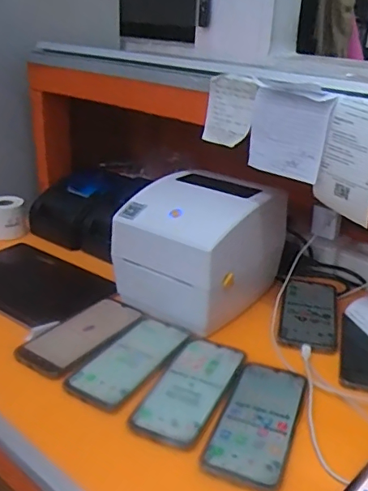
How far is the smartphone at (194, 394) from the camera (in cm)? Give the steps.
Edge pixels: (215, 343), (156, 440)
Physical span across the view ≈ 13.1 cm
Span in the image = √((215 - 156)² + (440 - 343)²) = 114 px
Focal length ≈ 510 px
Distance = focal length · physical span / span in the image = 510 · 13.1 / 114 = 58.6 cm
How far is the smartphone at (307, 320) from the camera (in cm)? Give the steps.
Edge pixels: (313, 282), (313, 349)
Physical span across the view ≈ 10.0 cm
Span in the image = 349 - 282 = 67 px
Distance = focal length · physical span / span in the image = 510 · 10.0 / 67 = 76.1 cm
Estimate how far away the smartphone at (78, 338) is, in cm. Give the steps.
Edge pixels: (28, 367), (133, 309)
Physical span across the view ≈ 16.1 cm
Span in the image = √((133 - 28)² + (367 - 309)²) = 120 px
Distance = focal length · physical span / span in the image = 510 · 16.1 / 120 = 68.4 cm
